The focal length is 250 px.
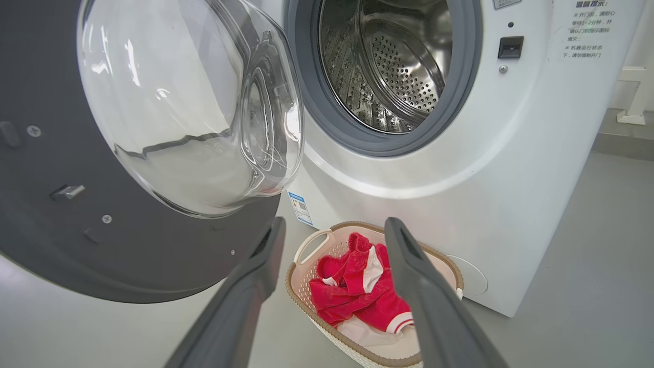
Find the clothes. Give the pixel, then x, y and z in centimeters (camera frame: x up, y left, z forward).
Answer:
[358, 291], at (-18.9, -5.8, 43.8)

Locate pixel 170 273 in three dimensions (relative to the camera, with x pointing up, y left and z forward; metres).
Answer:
(-0.090, 0.153, 0.247)

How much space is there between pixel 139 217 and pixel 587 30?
41.8 centimetres

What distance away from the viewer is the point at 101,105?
17.5 cm

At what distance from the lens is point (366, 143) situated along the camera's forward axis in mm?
464

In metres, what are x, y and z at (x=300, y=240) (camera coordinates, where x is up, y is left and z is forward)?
(-0.172, 0.072, 0.741)

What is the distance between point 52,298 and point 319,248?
34.42 inches

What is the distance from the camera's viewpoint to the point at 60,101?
0.516ft

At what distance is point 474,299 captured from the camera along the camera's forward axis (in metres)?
0.465

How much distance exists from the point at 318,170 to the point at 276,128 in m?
0.251

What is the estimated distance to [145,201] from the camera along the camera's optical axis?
0.216 metres

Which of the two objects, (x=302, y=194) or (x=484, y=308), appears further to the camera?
(x=302, y=194)

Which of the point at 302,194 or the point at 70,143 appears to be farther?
the point at 302,194

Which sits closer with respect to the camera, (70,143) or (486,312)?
(70,143)

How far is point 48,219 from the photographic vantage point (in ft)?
0.519

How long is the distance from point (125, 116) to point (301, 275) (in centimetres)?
40.0

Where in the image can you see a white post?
[637, 99]

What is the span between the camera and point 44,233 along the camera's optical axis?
6.20 inches

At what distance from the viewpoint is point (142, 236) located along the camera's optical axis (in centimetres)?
21.6
